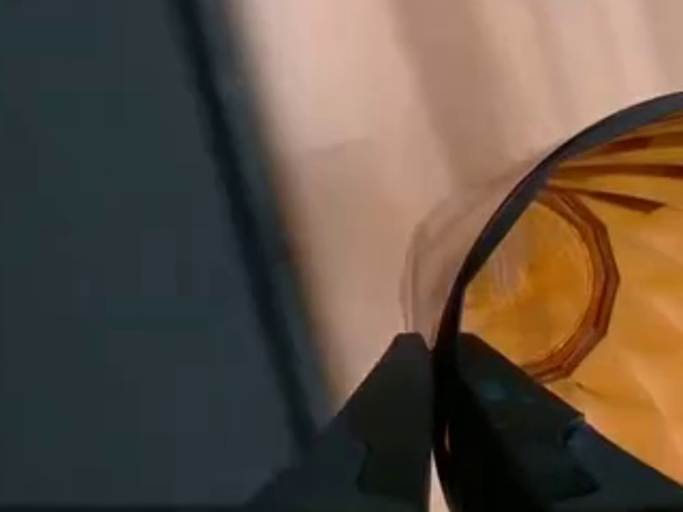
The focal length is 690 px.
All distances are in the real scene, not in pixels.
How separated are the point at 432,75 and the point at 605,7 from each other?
6.8cm

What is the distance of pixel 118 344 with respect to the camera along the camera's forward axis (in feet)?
0.871

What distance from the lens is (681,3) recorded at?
0.804ft

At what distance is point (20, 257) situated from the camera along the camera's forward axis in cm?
26.3

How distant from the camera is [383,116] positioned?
25.6 cm

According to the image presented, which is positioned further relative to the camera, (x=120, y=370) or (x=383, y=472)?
(x=120, y=370)

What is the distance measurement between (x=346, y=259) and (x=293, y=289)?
0.076 feet

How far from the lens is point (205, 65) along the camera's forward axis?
250 millimetres

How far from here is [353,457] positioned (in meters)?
0.067

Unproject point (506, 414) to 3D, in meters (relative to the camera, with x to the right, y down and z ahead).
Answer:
(0.019, 0.018, 0.077)

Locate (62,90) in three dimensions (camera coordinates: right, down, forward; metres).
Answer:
(-0.101, -0.061, 0.255)

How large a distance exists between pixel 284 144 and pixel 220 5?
0.055 m

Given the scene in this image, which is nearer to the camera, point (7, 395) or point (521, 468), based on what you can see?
point (521, 468)

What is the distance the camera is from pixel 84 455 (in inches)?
10.66

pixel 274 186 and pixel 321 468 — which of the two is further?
pixel 274 186

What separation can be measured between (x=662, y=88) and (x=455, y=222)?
0.303 ft

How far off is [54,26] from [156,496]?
0.591 feet

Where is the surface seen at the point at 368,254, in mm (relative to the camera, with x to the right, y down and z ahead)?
(11, -1, 263)

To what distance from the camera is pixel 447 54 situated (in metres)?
0.252

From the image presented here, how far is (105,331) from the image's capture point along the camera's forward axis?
0.265 m
